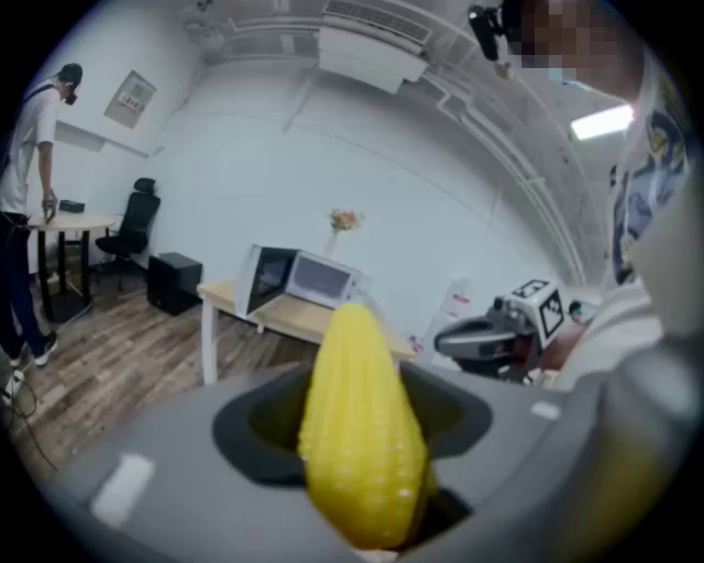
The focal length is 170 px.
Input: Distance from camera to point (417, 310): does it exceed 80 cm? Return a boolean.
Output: True
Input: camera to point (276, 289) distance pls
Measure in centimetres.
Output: 70.2 cm
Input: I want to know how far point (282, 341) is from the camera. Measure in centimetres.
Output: 150.9 cm
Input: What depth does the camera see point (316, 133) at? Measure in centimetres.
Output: 129.2 cm
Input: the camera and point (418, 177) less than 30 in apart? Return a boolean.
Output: False
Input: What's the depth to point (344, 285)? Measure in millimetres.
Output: 868 mm
